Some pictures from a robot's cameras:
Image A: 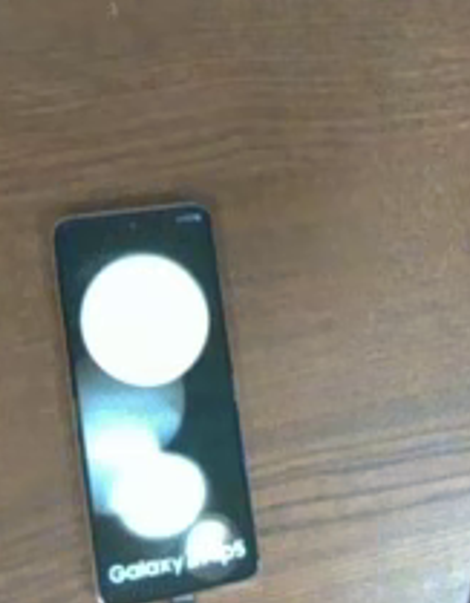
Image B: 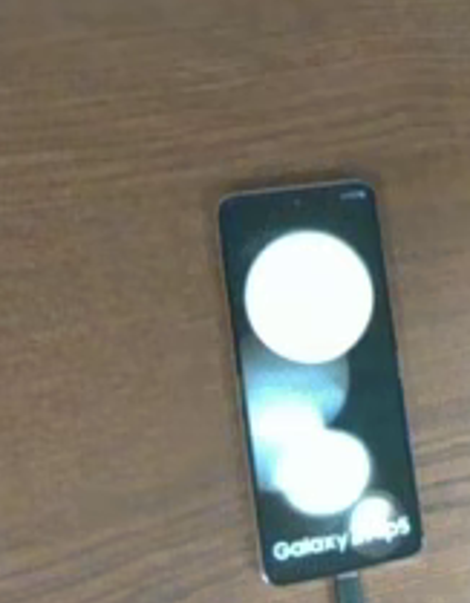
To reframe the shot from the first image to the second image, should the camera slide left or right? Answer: left
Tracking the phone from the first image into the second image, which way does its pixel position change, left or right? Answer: right
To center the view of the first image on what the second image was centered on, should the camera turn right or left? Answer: left
